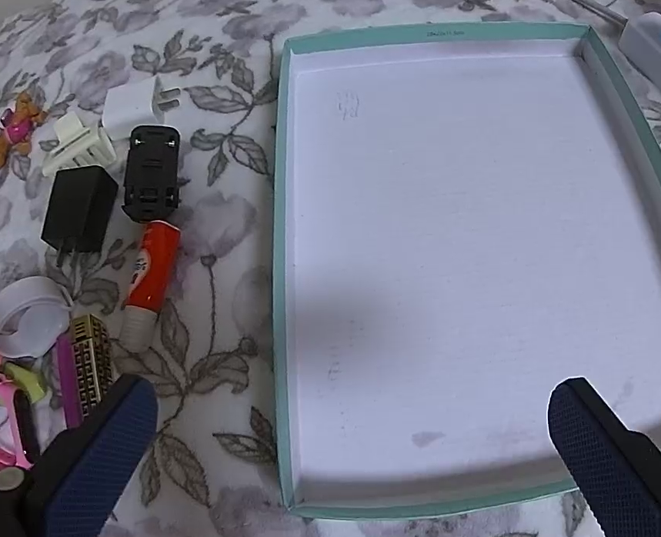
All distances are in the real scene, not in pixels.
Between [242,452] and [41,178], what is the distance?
26.5 cm

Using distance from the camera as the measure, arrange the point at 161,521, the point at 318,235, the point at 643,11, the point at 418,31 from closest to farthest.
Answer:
the point at 161,521 < the point at 318,235 < the point at 418,31 < the point at 643,11

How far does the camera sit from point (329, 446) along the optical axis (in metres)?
0.218

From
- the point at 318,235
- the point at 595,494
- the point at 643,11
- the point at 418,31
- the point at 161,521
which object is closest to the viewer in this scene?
the point at 595,494

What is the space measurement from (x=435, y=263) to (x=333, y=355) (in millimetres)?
72

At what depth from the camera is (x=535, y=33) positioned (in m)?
0.291

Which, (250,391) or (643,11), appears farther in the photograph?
(643,11)

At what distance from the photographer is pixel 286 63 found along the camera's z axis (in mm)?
293

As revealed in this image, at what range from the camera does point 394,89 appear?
304 millimetres

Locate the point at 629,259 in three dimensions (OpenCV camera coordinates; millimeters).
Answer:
(172, -3, 234)

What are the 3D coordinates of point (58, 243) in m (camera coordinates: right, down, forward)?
(-0.177, -0.014, 0.271)

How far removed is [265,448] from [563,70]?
31.9 cm

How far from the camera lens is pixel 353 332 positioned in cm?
24.0

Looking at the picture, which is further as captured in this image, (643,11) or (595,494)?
(643,11)

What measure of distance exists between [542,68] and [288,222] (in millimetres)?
218

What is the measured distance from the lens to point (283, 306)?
0.225 metres

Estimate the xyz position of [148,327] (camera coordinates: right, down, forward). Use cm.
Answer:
(-10.0, 3.3, 24.8)

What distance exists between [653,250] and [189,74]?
1.159ft

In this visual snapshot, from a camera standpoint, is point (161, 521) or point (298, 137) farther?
point (298, 137)

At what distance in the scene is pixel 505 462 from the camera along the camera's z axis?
203mm

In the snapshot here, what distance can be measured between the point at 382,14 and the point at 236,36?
0.122 metres

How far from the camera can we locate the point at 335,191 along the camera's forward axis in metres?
0.277

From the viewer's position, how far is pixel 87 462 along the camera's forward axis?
76 mm
